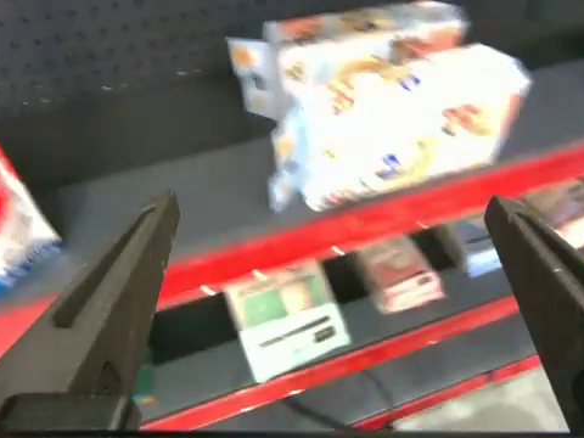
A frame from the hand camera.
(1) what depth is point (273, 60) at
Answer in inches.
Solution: 16.3 in.
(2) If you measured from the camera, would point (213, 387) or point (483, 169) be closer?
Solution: Point (483, 169).
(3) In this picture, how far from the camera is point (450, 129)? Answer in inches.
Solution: 14.3 in.
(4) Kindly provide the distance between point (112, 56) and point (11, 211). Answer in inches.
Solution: 9.9 in.
